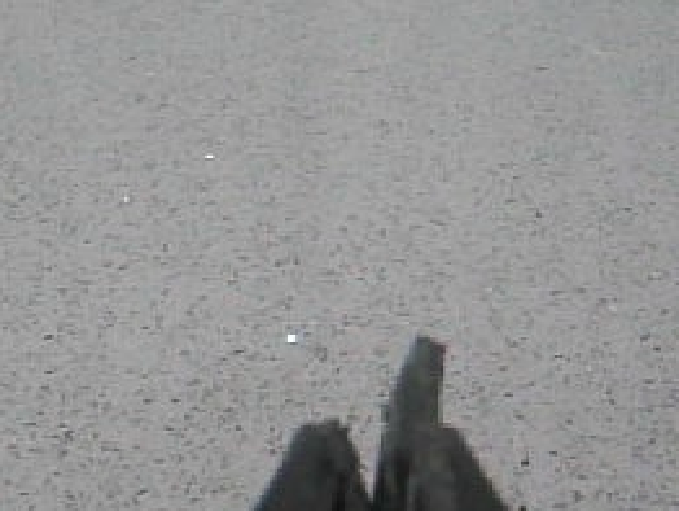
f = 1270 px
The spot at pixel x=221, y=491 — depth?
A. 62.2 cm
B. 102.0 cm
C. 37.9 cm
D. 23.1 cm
C

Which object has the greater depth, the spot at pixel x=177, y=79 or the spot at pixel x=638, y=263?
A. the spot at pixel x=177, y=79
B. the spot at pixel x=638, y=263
A

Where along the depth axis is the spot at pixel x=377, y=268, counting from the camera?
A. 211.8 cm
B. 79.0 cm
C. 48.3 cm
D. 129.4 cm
C

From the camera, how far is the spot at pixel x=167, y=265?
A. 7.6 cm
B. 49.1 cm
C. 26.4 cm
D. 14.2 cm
B

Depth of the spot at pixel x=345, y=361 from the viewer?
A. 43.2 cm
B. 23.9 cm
A

